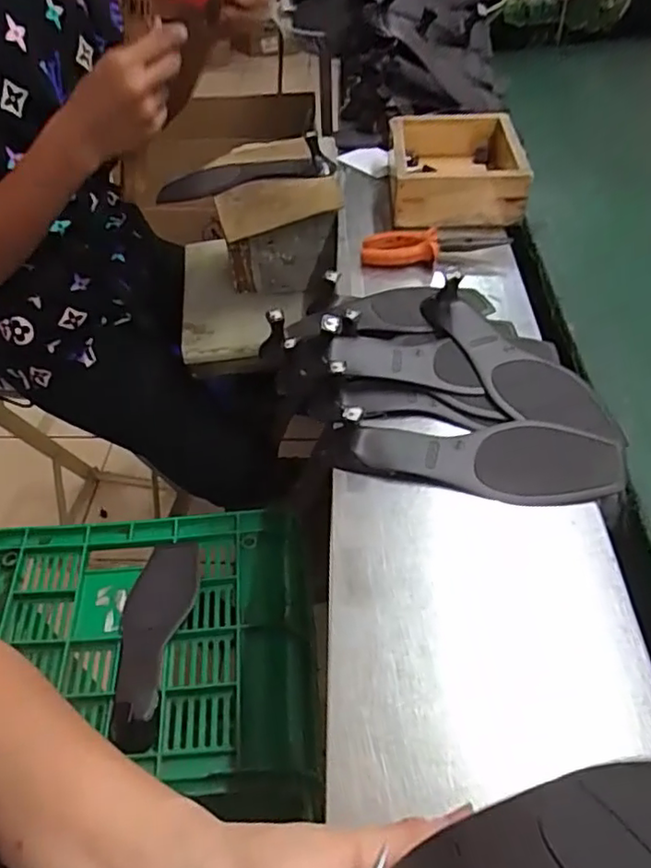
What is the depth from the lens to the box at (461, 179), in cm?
76.2
